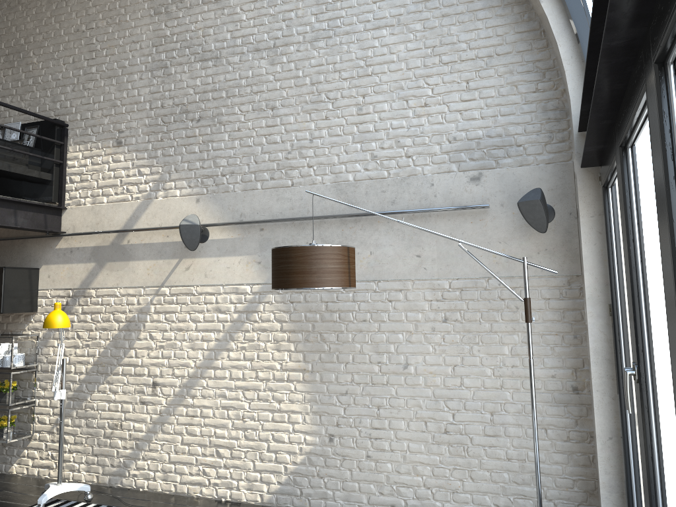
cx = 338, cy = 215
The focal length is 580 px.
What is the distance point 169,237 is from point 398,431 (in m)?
2.54

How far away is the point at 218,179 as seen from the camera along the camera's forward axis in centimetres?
507

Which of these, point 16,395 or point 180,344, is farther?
point 16,395

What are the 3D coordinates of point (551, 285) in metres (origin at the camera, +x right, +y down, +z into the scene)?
(1.47, 0.48, 4.01)

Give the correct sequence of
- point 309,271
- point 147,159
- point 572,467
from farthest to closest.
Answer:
1. point 147,159
2. point 572,467
3. point 309,271

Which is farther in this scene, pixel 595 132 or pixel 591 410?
pixel 591 410

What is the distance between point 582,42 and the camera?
371 cm

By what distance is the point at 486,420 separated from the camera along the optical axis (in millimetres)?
4062

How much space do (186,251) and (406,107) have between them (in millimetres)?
2250

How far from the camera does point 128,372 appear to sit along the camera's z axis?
516 centimetres

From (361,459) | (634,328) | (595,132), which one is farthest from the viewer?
(361,459)

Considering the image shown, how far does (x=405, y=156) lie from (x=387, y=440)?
2.12m

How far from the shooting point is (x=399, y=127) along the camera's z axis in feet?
14.9

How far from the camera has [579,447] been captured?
3.84m

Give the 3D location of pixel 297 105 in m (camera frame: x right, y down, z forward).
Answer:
(-0.34, -0.92, 4.89)

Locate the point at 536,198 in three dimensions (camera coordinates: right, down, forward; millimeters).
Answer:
(1291, -112, 3801)

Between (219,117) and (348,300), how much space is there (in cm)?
199

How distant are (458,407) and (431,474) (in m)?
0.52

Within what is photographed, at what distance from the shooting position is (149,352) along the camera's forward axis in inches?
201

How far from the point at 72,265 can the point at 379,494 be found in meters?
3.46

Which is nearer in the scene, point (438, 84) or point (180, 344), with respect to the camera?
point (438, 84)

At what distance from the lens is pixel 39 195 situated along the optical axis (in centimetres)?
562

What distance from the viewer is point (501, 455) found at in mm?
3998
